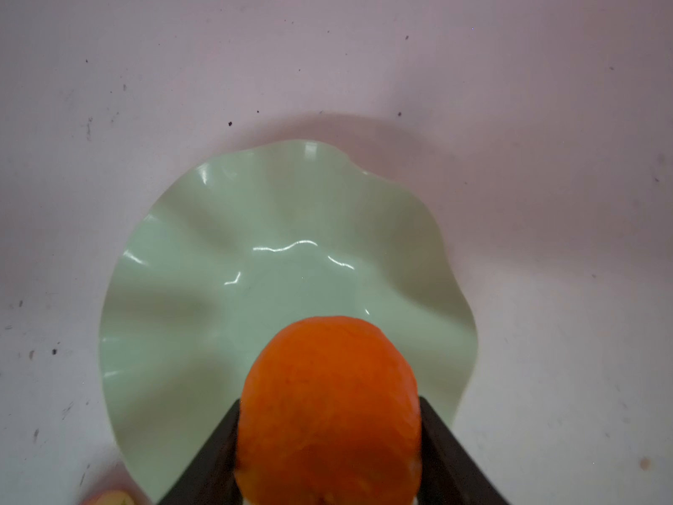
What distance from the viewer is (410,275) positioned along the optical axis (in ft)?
0.59

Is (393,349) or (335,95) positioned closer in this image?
(393,349)

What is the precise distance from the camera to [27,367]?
0.25m

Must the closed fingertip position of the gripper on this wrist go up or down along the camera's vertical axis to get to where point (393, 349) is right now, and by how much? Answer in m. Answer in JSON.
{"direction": "up", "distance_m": 0.023}

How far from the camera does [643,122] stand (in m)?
0.22

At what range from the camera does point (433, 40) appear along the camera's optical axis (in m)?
0.24

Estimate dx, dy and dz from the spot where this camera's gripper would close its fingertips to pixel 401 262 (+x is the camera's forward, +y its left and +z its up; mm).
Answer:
(92, -46, 43)

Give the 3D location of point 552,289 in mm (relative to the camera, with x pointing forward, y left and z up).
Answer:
(217, -162, -26)

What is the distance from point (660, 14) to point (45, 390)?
0.59 m

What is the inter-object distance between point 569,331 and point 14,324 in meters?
0.47

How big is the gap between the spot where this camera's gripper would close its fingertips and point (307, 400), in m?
0.03

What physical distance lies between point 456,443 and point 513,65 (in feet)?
0.91

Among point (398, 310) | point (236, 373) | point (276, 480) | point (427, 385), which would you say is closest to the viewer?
point (276, 480)

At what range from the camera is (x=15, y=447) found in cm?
24.2

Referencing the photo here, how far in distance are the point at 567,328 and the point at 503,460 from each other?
0.10 metres

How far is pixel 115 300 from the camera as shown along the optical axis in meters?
0.18

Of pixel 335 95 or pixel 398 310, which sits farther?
pixel 335 95

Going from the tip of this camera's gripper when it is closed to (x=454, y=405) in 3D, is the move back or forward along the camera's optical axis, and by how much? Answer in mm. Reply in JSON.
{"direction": "forward", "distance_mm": 60}

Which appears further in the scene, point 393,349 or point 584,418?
point 584,418

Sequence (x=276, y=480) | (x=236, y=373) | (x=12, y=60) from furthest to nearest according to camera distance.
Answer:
(x=12, y=60), (x=236, y=373), (x=276, y=480)

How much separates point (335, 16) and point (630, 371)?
13.88 inches

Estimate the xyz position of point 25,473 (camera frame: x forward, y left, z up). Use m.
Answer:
(0.239, 0.272, -0.181)

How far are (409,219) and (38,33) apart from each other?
1.382 ft

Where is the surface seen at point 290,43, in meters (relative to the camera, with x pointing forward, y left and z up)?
(0.257, 0.042, 0.179)

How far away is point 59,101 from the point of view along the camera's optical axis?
274 millimetres

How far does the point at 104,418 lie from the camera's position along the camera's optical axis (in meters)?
0.24

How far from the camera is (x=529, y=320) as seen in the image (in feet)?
0.71
